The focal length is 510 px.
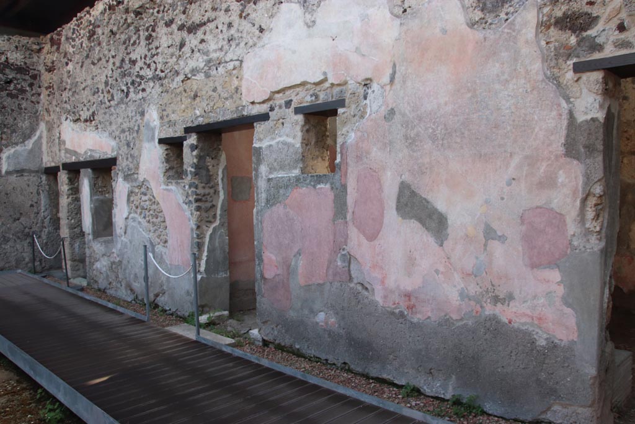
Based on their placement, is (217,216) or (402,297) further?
(217,216)

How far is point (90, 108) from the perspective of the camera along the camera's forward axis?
7.20 metres

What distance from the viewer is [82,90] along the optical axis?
737cm

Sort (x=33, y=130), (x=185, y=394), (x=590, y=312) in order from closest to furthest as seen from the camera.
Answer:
(x=590, y=312), (x=185, y=394), (x=33, y=130)

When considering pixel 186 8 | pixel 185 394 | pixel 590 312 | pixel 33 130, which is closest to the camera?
pixel 590 312

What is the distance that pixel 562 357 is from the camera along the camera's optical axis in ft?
9.17

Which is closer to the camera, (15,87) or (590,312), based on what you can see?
(590,312)

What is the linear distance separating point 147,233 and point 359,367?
3.52 meters

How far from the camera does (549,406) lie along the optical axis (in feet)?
9.34

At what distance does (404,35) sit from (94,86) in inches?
204

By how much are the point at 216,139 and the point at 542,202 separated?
3.65 metres

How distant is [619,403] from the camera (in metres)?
3.26

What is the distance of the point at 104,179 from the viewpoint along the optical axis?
24.6 ft

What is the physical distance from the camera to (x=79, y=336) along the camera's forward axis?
4.69 m

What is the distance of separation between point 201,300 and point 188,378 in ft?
6.40

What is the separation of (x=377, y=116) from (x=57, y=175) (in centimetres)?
698

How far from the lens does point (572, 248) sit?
2.74 meters

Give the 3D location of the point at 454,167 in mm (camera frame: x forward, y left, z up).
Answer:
(3209, -869, 284)

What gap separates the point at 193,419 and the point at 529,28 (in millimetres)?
2971

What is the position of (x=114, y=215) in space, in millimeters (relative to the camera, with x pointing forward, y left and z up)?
(6875, 2765, -51)

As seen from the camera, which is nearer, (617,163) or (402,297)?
(617,163)

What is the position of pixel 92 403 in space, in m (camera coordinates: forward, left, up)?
(3.12, 1.39, -1.18)

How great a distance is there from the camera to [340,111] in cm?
387
